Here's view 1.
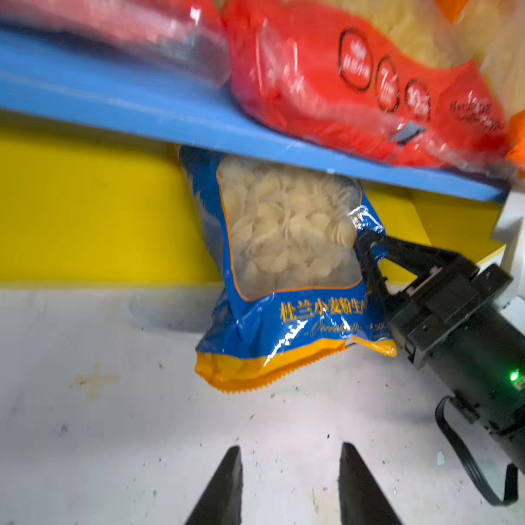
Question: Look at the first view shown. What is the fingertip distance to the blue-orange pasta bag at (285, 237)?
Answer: ~12.8 centimetres

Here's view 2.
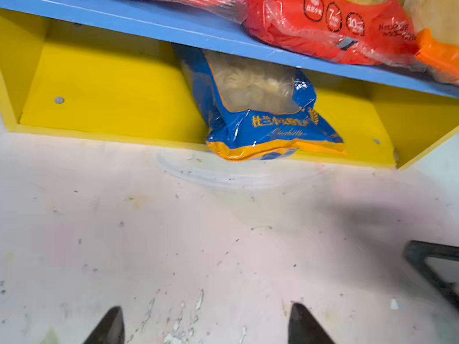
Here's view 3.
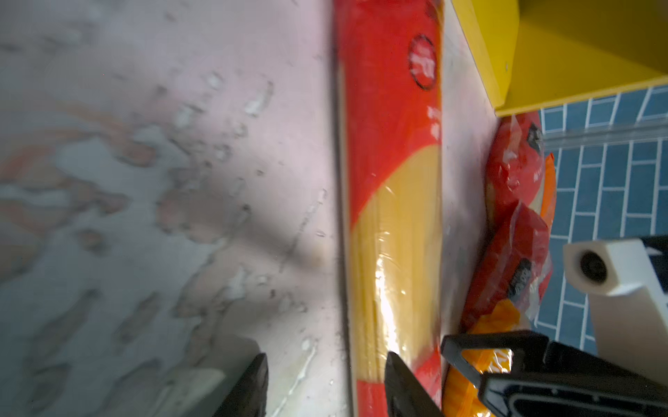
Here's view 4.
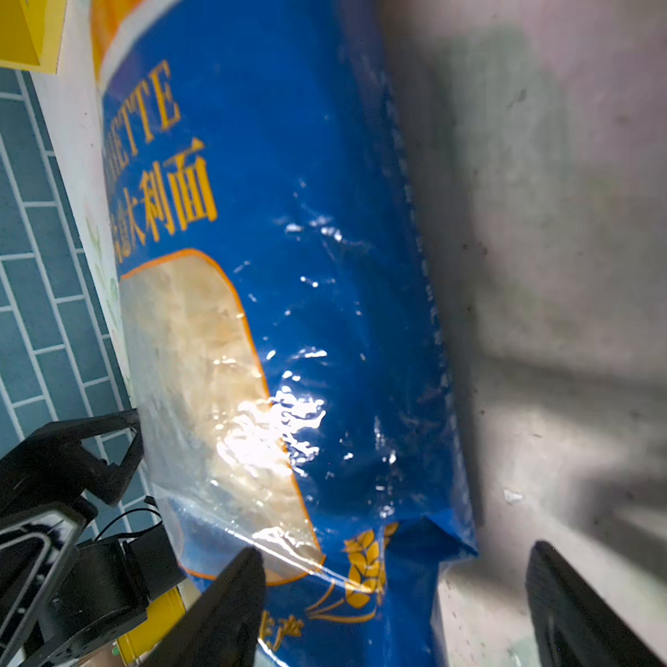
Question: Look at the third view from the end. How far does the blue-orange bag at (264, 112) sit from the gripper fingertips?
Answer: ~23.5 centimetres

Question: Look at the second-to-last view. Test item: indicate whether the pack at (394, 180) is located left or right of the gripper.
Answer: Right

